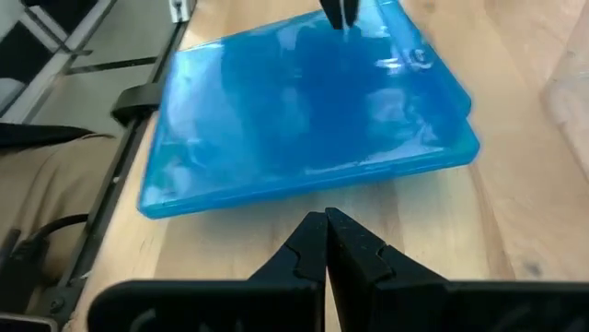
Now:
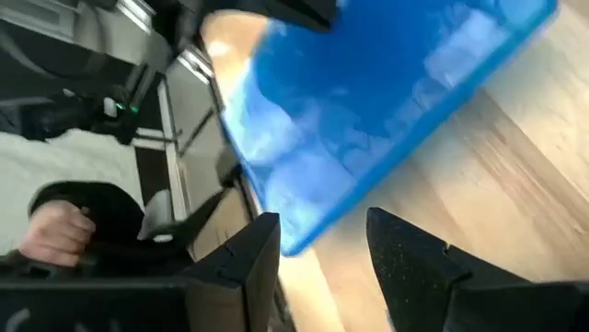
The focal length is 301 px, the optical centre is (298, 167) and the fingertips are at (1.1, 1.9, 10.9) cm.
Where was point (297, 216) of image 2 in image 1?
[183, 183]
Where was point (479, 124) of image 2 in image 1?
[376, 206]
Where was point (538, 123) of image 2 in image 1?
[414, 232]
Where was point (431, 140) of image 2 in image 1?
[335, 194]
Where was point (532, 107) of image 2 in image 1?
[416, 218]
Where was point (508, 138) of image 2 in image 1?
[389, 230]
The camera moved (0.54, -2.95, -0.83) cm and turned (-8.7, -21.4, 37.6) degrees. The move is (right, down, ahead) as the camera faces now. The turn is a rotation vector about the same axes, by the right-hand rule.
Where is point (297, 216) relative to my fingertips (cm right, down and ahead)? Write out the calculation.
Same point in image 1: (183, 183)
Lens distortion: small
Corrected for the turn = (183, 183) rotated by (8.7, 21.4, -37.6) degrees = (311, 168)
Shift in y = 168 - 216 = -48 px
Pixels from centre = 168 - 167 = 1 px
Depth = (focal length * move down - pixels from centre * move ahead) / shift = (301 * (-2.95) - 1 * (-0.83)) / (-48) = (-887.95 - (-0.83)) / (-48) = -887.12 / (-48) = 18.5 cm
Right of the camera = (x - centre x) * depth / focal length = (297 - 298) * 18.5 / 301 = -0.1 cm
Down from the camera = (y - centre y) * depth / focal length = (216 - 167) * 18.5 / 301 = 3.0 cm
Offset = (right, down, depth) - fingertips = (-0.1, 3.0, 18.5) - (1.1, 1.9, 10.9) = (-1.2, 1.1, 7.6) cm
If I closed now, would that point be between the fingertips? no
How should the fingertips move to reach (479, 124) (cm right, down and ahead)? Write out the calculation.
Same point in image 1: (376, 206)
Lens distortion: small
Corrected for the turn = (376, 206) rotated by (8.7, 21.4, -37.6) degrees = (502, 58)
Shift in y = 58 - 124 = -66 px
Pixels from centre = 58 - 167 = -109 px
Depth = (focal length * move down - pixels from centre * move ahead) / shift = (301 * (-2.95) - (-109) * (-0.83)) / (-66) = (-887.95 - 90.47) / (-66) = -978.42 / (-66) = 14.8 cm
Right of the camera = (x - centre x) * depth / focal length = (479 - 298) * 14.8 / 301 = 8.9 cm
Down from the camera = (y - centre y) * depth / focal length = (124 - 167) * 14.8 / 301 = -2.1 cm
Offset = (right, down, depth) - fingertips = (8.9, -2.1, 14.8) - (1.1, 1.9, 10.9) = (7.8, -4.0, 3.9) cm
If I closed now, would that point be between the fingertips? no
